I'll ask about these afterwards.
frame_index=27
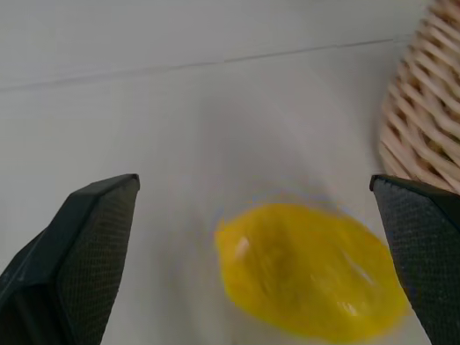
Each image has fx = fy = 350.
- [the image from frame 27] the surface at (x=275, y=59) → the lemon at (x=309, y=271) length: 187 mm.
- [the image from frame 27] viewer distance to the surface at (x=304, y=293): 137 mm.
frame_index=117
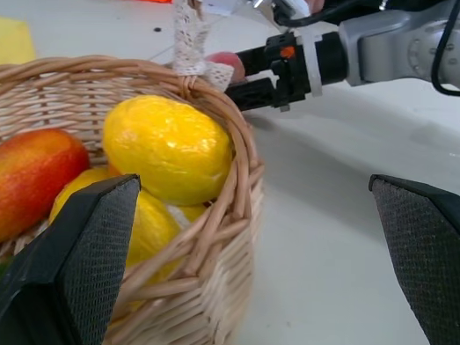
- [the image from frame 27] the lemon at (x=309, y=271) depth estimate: 140 mm.
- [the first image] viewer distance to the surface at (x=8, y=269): 61 mm.
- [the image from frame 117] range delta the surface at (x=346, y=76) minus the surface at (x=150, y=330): 204 mm.
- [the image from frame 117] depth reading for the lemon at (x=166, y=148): 180 mm.
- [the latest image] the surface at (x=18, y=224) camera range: 211 mm.
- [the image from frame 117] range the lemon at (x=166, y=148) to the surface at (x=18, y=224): 111 mm.
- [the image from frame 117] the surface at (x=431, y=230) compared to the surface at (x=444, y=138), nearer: The surface at (x=431, y=230).
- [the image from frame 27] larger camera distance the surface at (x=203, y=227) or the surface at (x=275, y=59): The surface at (x=275, y=59).
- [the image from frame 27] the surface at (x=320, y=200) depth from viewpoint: 180 mm.
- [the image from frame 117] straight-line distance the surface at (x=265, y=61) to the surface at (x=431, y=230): 296 mm.
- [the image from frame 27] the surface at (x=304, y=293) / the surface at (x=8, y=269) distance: 106 mm.
